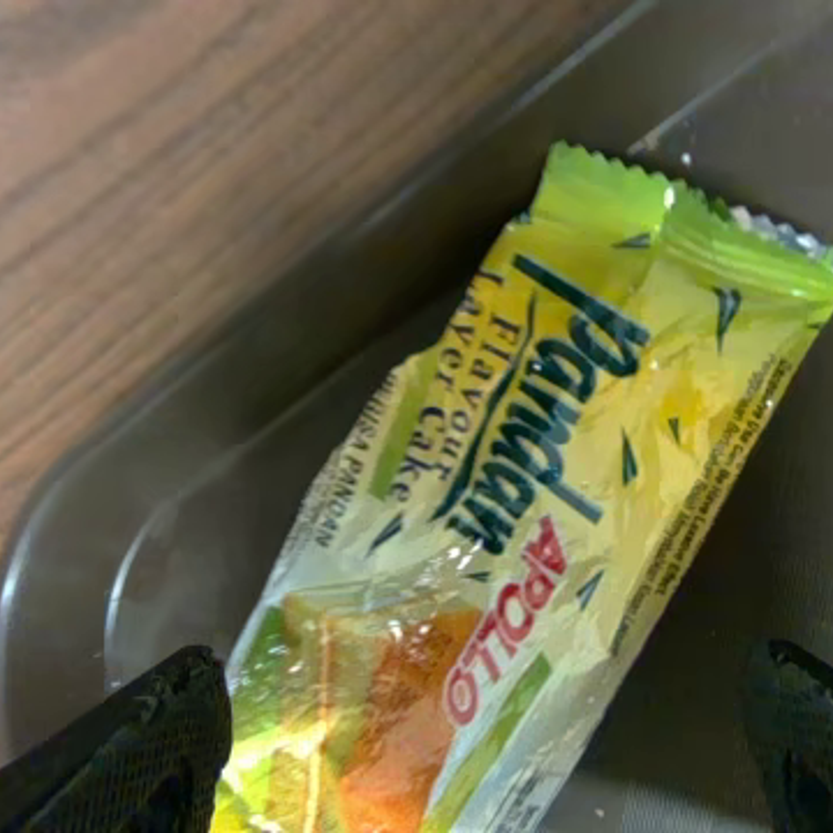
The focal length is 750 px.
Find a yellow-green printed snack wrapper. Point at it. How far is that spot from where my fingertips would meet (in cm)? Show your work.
Where the fingertips would meet: at (472, 684), depth ≈ 9.5 cm
Yellow-green printed snack wrapper: at (524, 484), depth ≈ 10.6 cm
Ahead = object depth − fingertip depth = 10.6 − 9.5 = 1.1 cm
Right of the fingertips ≈ 0.7 cm
Down from the fingertips ≈ -2.4 cm
Straight-line distance = √(ahead² + right² + down²) = √(1.1² + 0.7² + (-2.4)²) = 2.7 cm
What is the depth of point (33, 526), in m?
0.136
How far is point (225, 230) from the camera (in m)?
0.141
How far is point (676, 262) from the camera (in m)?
0.101
